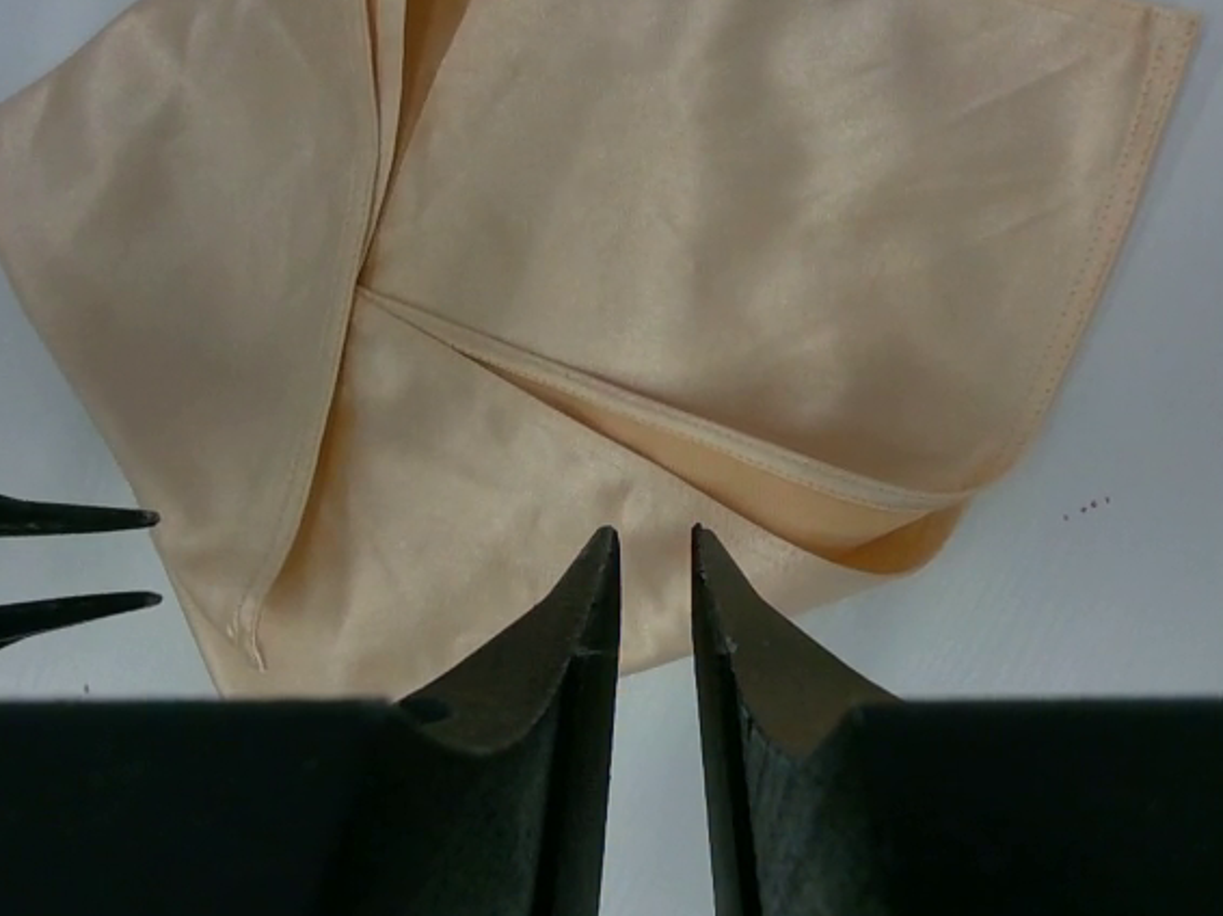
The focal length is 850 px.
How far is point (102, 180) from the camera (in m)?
0.271
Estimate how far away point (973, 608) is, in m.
0.251
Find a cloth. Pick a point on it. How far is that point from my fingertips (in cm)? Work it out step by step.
Where the fingertips would meet: at (650, 532), depth ≈ 14.9 cm
Cloth: at (457, 234), depth ≈ 25.6 cm
Forward = object depth - fingertip depth = 25.6 - 14.9 = 10.7 cm
Right of the fingertips ≈ -6.0 cm
Down from the fingertips ≈ -7.5 cm
Straight-line distance = sqrt(forward^2 + right^2 + down^2) = sqrt(10.7^2 + (-6.0)^2 + (-7.5)^2) = 14.4 cm
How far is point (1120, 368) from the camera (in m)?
0.234
